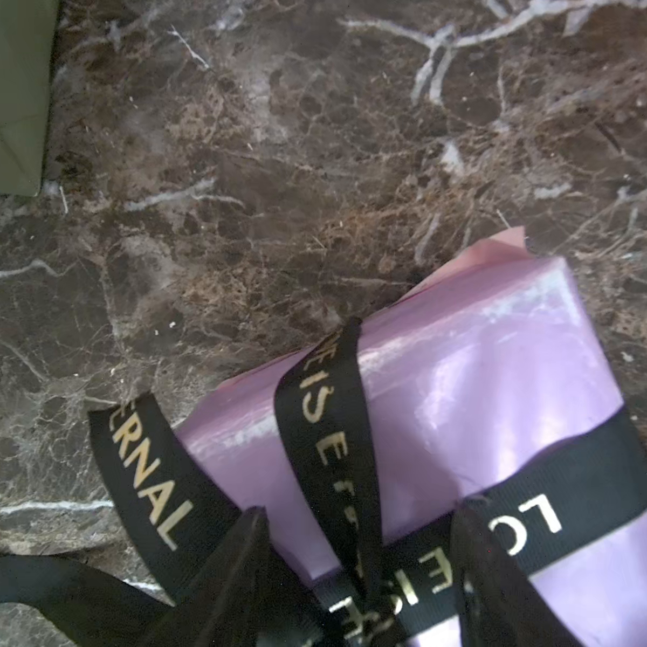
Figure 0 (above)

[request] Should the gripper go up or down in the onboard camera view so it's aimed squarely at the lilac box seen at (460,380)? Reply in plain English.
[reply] In the camera picture, the vertical way to aim at the lilac box seen at (460,380) is up.
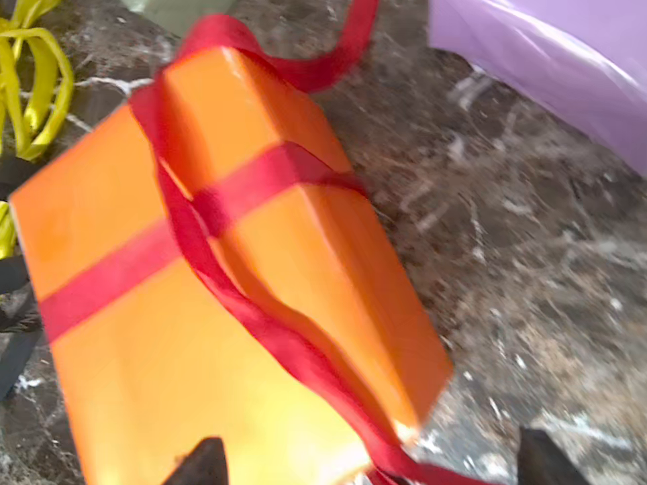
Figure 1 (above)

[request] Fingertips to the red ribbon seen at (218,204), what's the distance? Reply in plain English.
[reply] Distance from the fingertips to the red ribbon seen at (218,204): 11.9 cm.
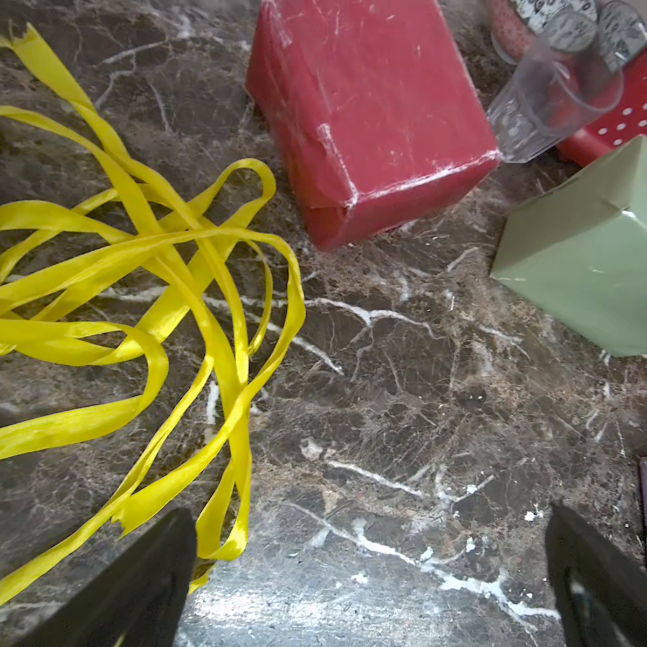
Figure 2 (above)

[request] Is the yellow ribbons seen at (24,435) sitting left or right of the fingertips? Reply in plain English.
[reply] Measured against the claw, the yellow ribbons seen at (24,435) lie left.
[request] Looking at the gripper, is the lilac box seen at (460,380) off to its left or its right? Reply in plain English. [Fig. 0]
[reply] To reach the lilac box seen at (460,380), the hand has to go right.
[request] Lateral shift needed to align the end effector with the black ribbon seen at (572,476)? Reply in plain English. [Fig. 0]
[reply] With respect to the gripper tips, the lateral displacement of the black ribbon seen at (572,476) is 5.6 cm right.
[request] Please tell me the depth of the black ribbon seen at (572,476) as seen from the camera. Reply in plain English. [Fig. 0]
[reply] The black ribbon seen at (572,476) lies at roughly 9.4 cm from the camera.
